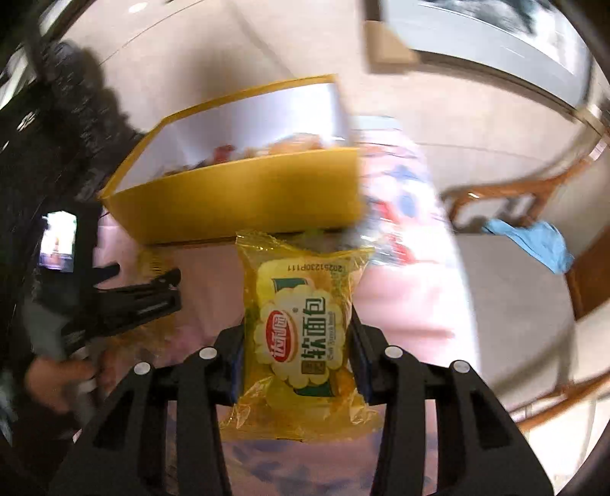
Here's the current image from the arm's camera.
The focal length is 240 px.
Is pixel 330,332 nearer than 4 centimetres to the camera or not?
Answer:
No
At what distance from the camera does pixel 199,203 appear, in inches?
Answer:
8.6 inches
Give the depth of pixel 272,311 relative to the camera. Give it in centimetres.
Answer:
9.5 centimetres
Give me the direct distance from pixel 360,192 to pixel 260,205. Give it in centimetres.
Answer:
9.4 centimetres
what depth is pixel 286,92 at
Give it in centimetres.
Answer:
31.1 centimetres
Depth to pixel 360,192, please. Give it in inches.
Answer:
8.0 inches
